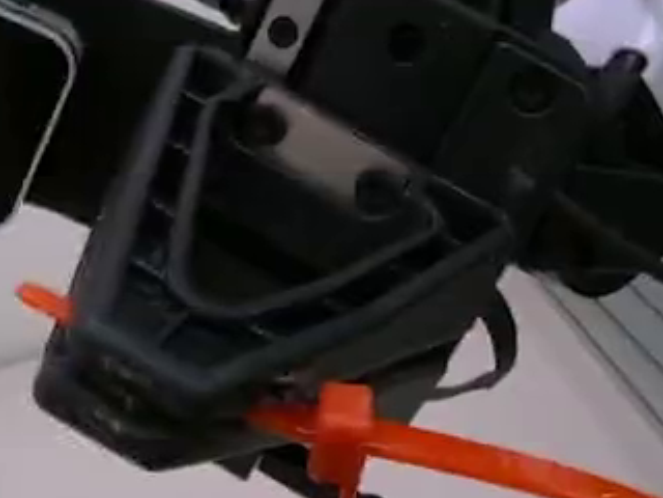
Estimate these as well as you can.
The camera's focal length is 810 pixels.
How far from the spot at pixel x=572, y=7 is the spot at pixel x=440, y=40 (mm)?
171 mm

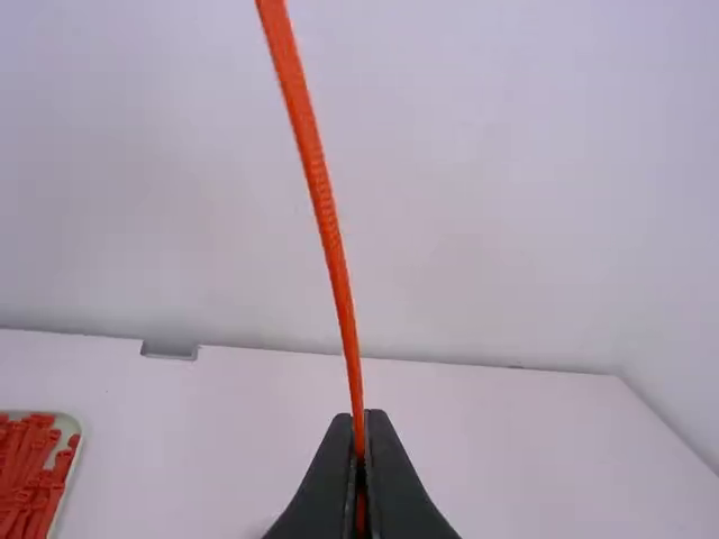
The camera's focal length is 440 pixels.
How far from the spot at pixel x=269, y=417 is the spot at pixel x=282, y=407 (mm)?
24 mm

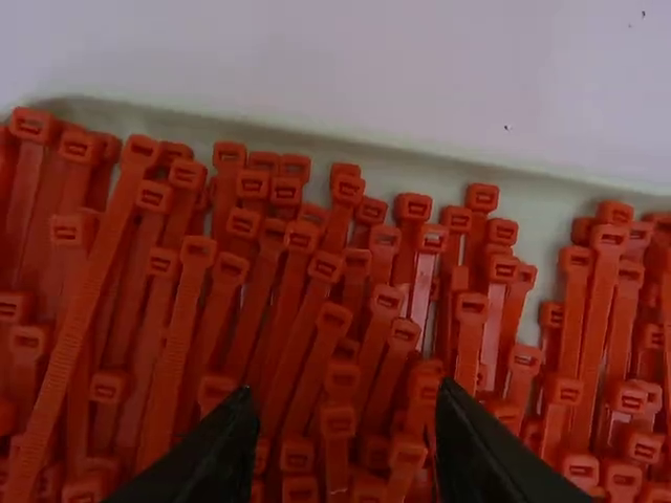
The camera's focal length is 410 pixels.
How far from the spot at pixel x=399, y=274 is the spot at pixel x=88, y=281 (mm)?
87 mm

